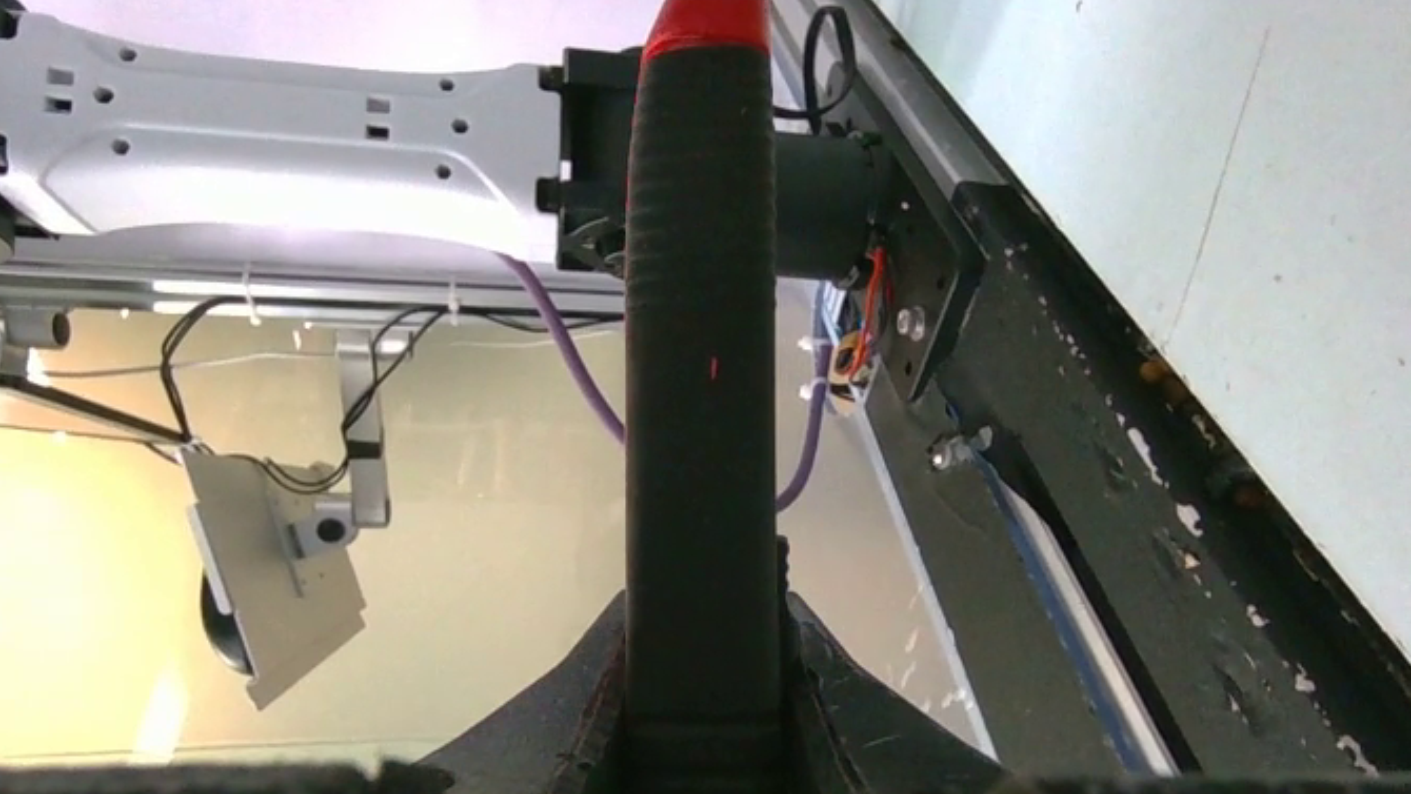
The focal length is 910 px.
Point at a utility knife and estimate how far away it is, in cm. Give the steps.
Position in the image: (700, 308)
Edges: (626, 497), (773, 497)
Size in pixels = 773 - 626 = 147 px
Physical size ~ 1.6 cm
Distance = focal length * physical size / size in pixels = 910 * 1.6 / 147 = 9.9 cm
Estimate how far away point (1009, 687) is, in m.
0.299
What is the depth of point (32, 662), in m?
1.089
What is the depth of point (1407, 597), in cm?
17.0
